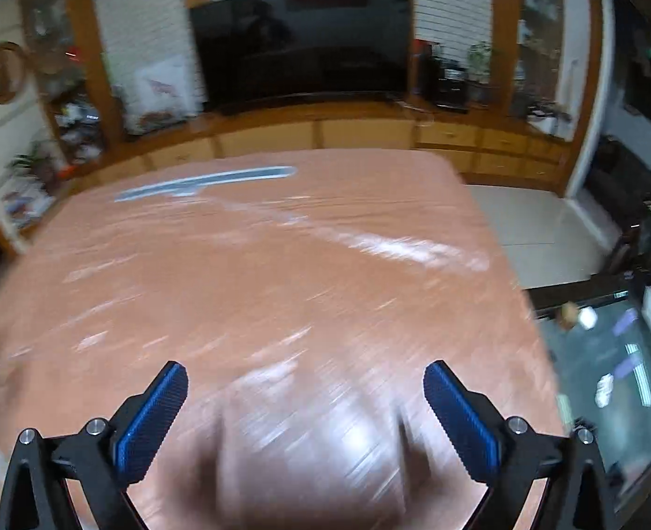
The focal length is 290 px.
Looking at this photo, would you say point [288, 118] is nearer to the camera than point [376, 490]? No
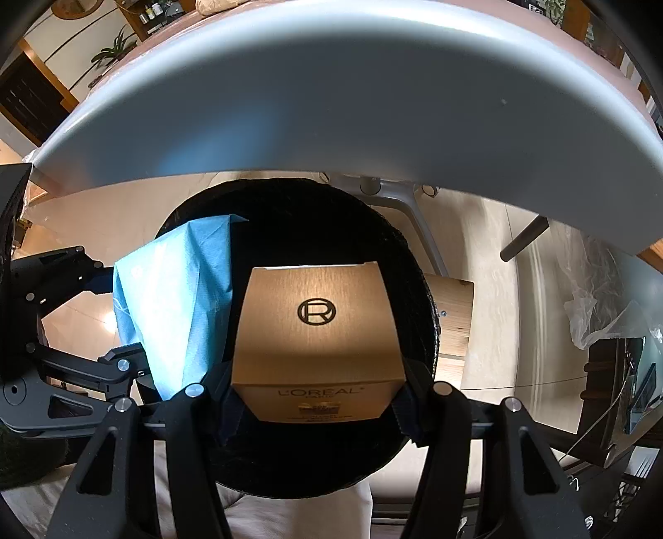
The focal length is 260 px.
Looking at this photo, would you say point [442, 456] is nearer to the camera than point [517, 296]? Yes
